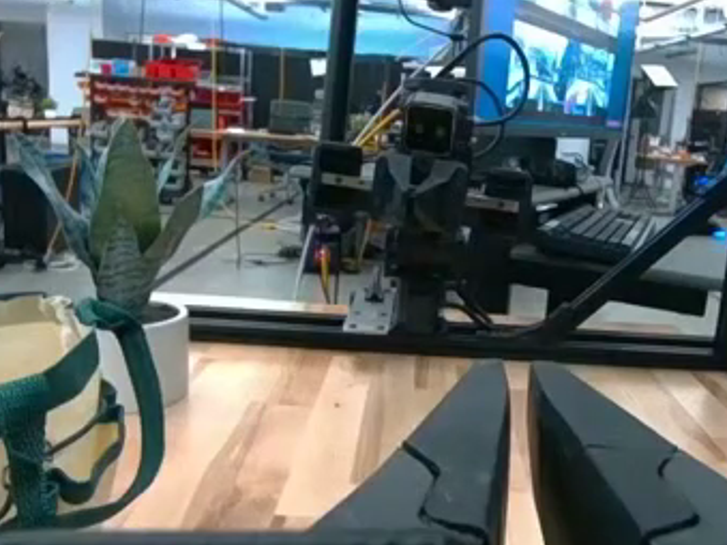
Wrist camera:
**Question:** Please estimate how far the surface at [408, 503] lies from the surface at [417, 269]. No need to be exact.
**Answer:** 69 cm.

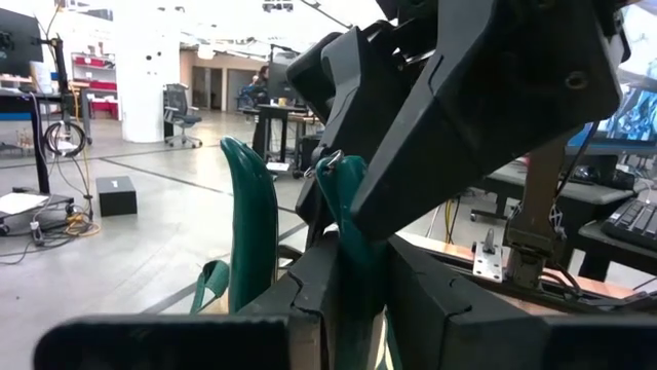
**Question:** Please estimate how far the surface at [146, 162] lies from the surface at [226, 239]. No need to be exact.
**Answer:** 242 cm.

